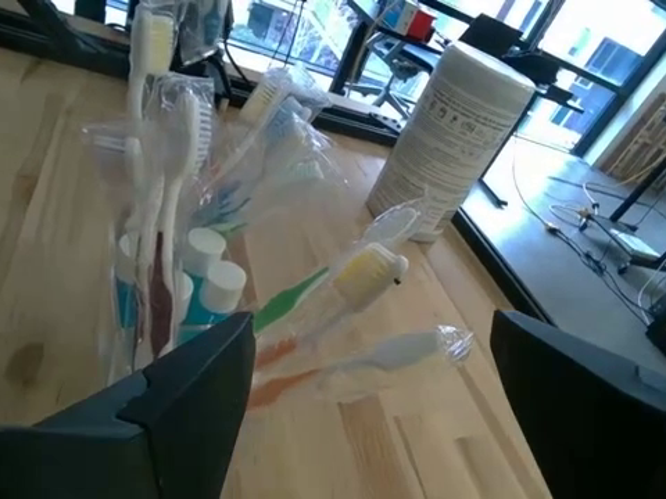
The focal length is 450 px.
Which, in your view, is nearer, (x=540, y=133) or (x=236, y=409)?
(x=236, y=409)

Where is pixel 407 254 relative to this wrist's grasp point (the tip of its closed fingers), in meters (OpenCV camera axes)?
(0.076, -0.013, 0.422)

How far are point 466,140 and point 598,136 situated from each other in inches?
215.68

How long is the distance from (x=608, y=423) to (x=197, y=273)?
21.7cm

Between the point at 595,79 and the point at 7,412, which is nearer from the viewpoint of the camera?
the point at 7,412

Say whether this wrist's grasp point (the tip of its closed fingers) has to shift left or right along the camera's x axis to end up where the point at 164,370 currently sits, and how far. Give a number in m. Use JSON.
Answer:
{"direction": "left", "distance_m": 0.039}

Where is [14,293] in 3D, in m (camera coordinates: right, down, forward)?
(-0.210, 0.029, 0.295)

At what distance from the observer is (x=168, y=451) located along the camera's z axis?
0.06 meters

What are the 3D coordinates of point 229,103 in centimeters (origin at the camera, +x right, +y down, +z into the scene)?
(-14.8, -21.1, 64.5)

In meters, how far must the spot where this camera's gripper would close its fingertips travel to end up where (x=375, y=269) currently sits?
0.06

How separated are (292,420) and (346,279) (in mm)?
172

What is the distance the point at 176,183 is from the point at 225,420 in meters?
0.11

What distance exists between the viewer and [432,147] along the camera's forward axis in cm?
49.1

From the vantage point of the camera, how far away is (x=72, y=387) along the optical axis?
26.5cm

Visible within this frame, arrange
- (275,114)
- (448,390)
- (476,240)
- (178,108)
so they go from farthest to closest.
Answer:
(476,240) → (448,390) → (275,114) → (178,108)

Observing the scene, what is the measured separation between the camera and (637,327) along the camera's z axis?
103.82 inches

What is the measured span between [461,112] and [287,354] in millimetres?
353

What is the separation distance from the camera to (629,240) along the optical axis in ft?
11.08

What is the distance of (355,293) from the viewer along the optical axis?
0.17 m

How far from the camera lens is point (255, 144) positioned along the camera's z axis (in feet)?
0.82

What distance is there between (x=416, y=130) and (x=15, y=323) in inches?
16.12

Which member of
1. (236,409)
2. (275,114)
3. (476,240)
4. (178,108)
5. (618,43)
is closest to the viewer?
(236,409)

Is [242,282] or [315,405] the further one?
[315,405]

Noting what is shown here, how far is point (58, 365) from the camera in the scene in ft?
0.89

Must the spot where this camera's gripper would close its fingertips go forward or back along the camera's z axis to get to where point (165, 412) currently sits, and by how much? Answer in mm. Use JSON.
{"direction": "back", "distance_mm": 47}

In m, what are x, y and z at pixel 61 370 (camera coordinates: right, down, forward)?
(-0.163, 0.073, 0.269)

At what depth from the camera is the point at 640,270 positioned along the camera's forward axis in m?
3.35
